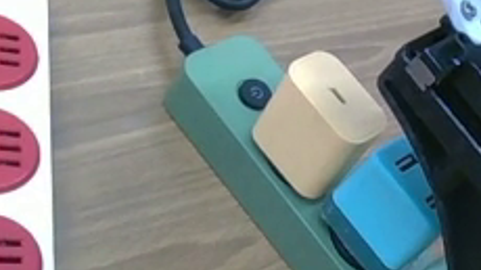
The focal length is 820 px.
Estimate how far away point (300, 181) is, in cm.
33.8
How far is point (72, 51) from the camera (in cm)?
36.7
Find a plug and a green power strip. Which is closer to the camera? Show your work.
Plug: pixel (381, 214), depth ≈ 31.4 cm
Green power strip: pixel (203, 101), depth ≈ 35.3 cm
Compare the depths: 31.4 < 35.3
Closer: plug
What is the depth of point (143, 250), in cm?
33.7
